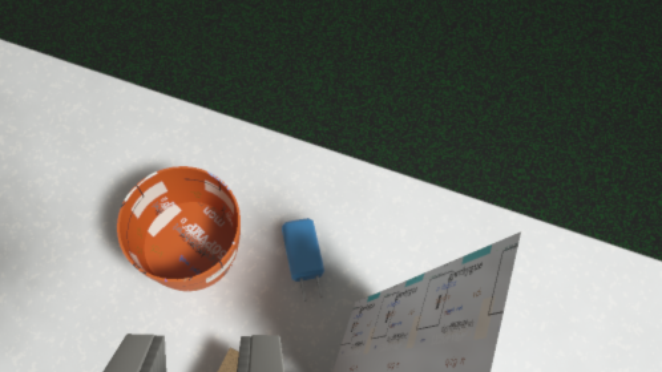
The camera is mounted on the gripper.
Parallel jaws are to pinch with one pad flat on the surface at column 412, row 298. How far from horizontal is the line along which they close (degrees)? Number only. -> 11
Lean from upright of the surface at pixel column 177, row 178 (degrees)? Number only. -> 5
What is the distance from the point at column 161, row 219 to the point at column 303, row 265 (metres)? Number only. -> 0.125
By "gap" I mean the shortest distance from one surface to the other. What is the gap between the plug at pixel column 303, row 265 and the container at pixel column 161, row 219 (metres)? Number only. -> 0.035
